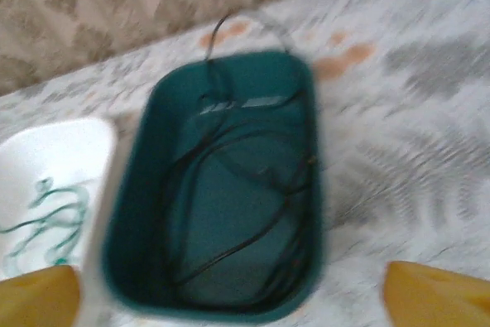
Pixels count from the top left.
Operator: I need the distance from the fingertips to the white tray @ (71, 153). [inches]
Robot: roughly 13.3 inches
Operator: I need the distance from the fingertips to the teal tray @ (231, 208). [inches]
Robot: roughly 8.2 inches
